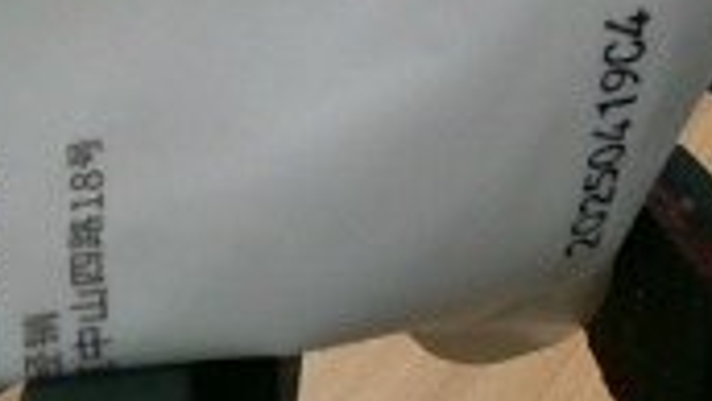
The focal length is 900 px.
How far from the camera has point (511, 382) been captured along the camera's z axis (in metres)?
0.250

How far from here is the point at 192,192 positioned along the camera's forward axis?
6.1cm

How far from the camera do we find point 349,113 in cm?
6.0

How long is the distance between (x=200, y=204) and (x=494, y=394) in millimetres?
198

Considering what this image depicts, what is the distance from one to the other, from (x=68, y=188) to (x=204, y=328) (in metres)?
0.014

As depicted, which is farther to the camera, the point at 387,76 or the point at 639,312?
the point at 639,312

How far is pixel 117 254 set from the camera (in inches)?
2.42

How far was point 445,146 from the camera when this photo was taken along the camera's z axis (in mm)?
61

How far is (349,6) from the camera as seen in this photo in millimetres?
61

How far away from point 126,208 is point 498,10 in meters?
0.029

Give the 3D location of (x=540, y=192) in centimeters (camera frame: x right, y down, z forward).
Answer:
(1.3, -0.1, 6.6)

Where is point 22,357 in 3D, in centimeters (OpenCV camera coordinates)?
(-2.3, 1.1, 6.3)

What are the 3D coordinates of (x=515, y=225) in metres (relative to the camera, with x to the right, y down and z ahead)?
(0.012, 0.002, 0.067)

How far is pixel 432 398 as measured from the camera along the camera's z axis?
245mm

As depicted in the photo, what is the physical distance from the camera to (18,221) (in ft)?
0.205

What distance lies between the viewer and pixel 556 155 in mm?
65

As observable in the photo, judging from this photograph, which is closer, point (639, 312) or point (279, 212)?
point (279, 212)

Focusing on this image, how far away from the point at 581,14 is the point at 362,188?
0.76 inches
